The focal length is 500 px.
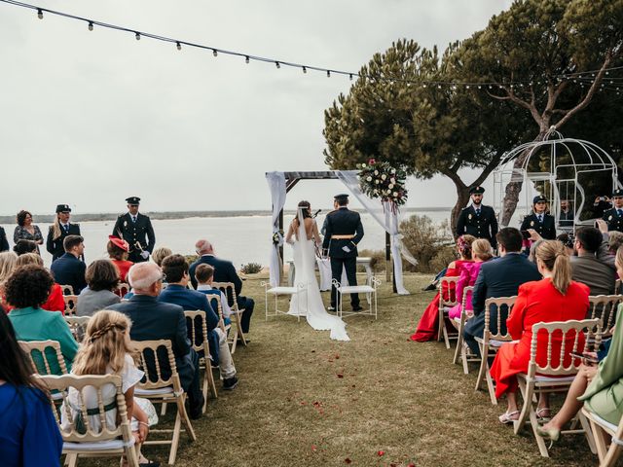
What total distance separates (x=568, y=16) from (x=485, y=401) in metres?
12.6

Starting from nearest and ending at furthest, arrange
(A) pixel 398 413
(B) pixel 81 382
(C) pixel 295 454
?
(B) pixel 81 382 → (C) pixel 295 454 → (A) pixel 398 413

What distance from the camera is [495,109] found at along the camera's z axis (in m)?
15.9

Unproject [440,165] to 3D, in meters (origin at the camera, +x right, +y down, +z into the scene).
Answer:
(4.14, -2.17, 16.06)

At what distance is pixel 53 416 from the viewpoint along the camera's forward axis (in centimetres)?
148

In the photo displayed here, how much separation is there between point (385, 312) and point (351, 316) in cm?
58

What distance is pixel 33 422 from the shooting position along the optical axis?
1407 mm

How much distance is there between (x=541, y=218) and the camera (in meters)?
8.37

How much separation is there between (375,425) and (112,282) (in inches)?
88.5

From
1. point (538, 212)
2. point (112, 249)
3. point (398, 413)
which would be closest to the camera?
point (398, 413)

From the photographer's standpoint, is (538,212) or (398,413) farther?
(538,212)

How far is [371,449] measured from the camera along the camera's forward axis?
3.31 meters

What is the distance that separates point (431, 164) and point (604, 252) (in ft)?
36.6

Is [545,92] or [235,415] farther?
[545,92]

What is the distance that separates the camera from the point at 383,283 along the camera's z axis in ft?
36.4

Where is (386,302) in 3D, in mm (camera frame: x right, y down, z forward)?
(1326, 1206, 8805)

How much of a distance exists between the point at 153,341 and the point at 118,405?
641 millimetres

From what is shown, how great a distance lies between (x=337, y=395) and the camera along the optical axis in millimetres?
4340

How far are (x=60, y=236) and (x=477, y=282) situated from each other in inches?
256

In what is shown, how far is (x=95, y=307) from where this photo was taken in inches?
148

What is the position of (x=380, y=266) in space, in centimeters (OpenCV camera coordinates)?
(213, 101, 1556)

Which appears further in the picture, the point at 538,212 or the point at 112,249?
the point at 538,212

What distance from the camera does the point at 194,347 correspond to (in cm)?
404
